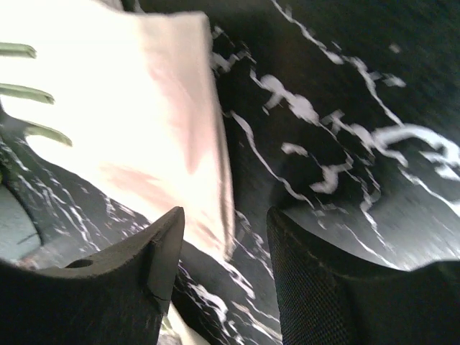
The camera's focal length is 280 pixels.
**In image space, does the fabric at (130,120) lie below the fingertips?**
No.

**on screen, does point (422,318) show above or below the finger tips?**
Point (422,318) appears below the finger tips in the picture.

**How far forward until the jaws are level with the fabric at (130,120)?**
About 5.4 cm.

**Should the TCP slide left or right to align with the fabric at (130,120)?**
From what I can see, left.

